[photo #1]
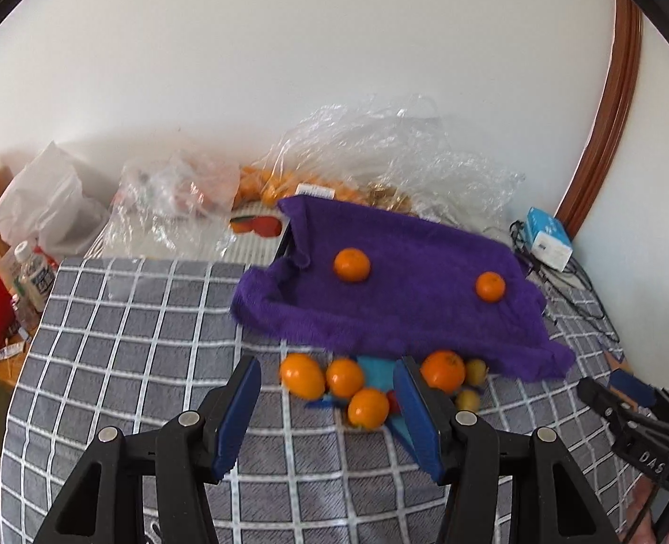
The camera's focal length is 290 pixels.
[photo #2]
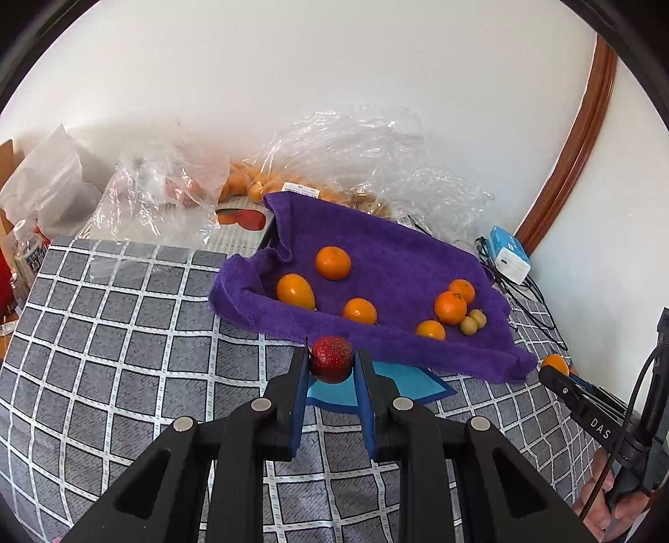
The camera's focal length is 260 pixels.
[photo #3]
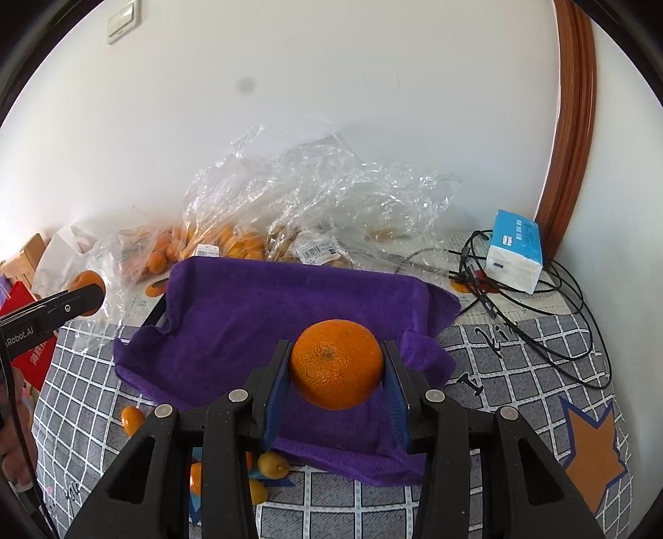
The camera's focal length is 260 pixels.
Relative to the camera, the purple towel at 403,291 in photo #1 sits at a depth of 13 inches.
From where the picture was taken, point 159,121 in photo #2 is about 12 inches away.
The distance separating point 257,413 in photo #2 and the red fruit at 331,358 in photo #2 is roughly 2 inches.
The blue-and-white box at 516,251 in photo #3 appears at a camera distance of 11 inches.
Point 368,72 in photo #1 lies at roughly 15 inches from the camera.
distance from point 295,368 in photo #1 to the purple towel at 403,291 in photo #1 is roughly 7 inches
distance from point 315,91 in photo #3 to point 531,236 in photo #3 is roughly 16 inches
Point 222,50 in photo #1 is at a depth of 13 inches.
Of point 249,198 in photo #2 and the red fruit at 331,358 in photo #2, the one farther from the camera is point 249,198 in photo #2.
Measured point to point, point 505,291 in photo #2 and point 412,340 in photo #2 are 13 inches apart.
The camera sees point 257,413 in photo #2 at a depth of 3 inches.
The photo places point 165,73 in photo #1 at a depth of 13 inches.
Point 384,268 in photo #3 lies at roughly 13 inches from the camera.
